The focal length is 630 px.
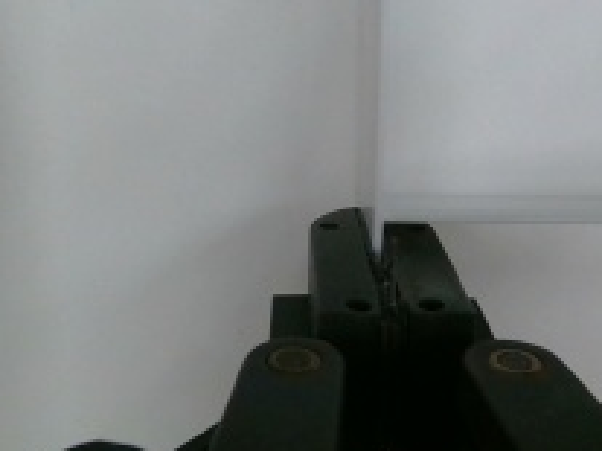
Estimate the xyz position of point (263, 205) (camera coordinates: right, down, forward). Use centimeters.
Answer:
(-1.0, -0.6, 17.5)

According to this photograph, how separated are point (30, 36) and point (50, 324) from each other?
8.0 centimetres

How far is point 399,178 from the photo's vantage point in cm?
17.3

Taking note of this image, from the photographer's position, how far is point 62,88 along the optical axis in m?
0.173

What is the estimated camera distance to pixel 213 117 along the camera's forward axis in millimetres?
173

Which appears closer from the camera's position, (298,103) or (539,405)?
(539,405)

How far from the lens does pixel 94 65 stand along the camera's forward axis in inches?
6.77

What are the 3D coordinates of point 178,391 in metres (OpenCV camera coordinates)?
(-0.035, 0.048, 0.184)

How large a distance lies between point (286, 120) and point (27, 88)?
71 mm

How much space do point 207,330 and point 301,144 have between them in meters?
0.059

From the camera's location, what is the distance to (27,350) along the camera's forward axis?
184 mm

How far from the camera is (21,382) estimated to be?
18.5 centimetres

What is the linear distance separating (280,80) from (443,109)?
4.4 centimetres

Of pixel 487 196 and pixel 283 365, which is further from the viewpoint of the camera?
pixel 487 196

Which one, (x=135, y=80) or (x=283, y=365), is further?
(x=135, y=80)

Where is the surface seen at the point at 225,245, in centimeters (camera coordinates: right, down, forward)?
(-2.1, 0.6, 17.7)

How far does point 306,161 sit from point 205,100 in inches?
1.26

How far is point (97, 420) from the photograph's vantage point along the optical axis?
0.610 ft

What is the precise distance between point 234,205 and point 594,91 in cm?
10.2

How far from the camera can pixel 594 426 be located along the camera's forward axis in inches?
2.46

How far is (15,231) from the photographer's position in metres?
0.179
